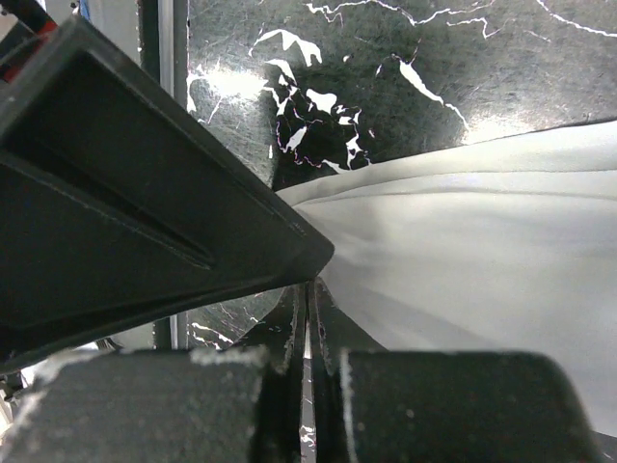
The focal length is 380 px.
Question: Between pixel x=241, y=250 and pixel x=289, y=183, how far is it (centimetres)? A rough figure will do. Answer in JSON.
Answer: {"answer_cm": 8}

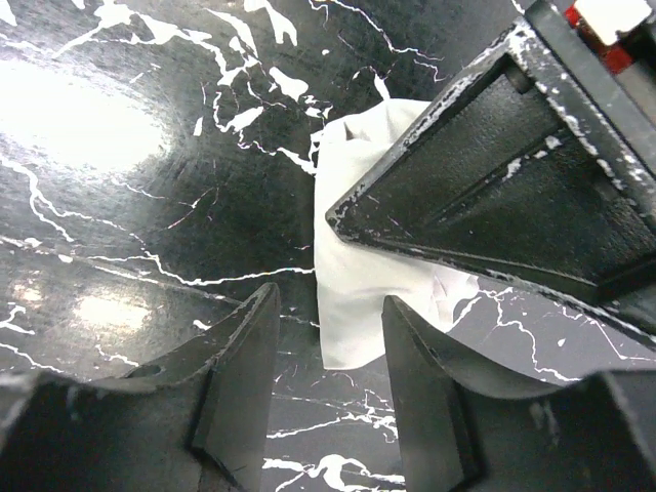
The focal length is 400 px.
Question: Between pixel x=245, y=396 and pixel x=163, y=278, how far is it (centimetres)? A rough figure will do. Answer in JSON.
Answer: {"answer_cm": 7}

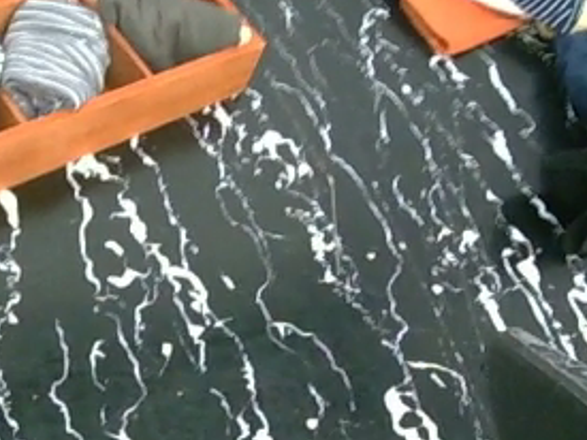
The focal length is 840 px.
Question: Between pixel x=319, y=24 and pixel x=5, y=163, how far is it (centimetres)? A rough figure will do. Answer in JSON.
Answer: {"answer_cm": 29}

